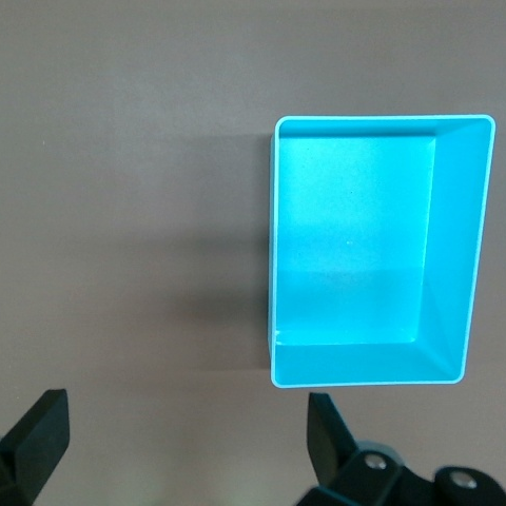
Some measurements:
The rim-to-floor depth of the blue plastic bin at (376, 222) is 10 centimeters.
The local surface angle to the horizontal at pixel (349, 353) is 87 deg.
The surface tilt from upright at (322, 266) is 89 deg.
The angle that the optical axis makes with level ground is 77 deg.
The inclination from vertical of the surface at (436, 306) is 4 deg.
